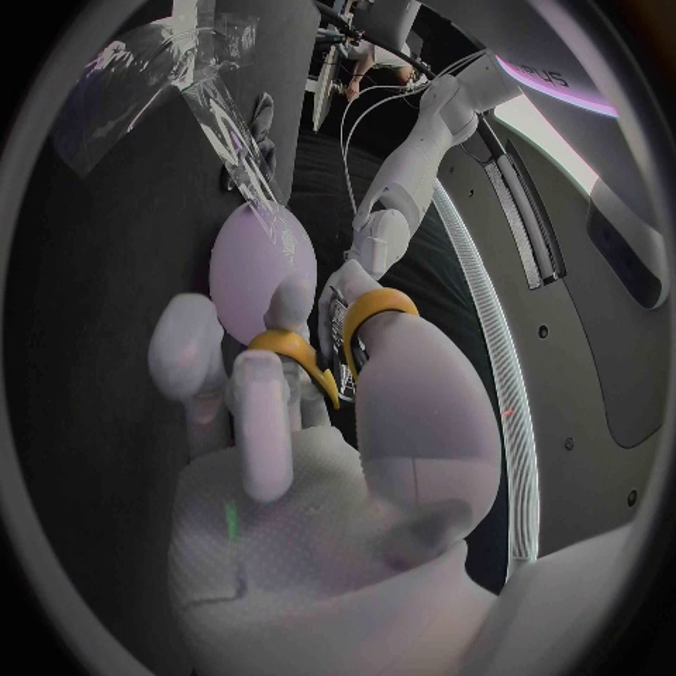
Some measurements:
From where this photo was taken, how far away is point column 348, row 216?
Around 52.0 in
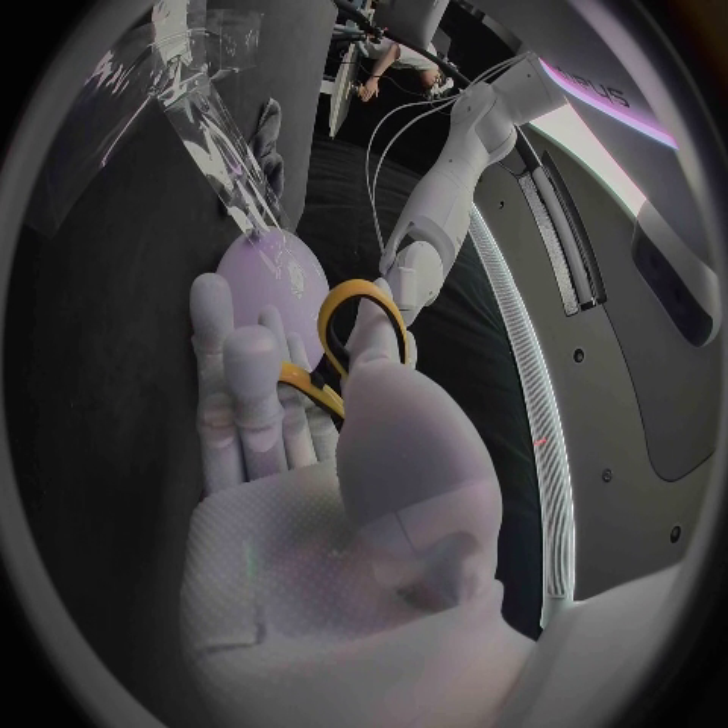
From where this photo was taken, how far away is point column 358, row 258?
Around 45.6 in
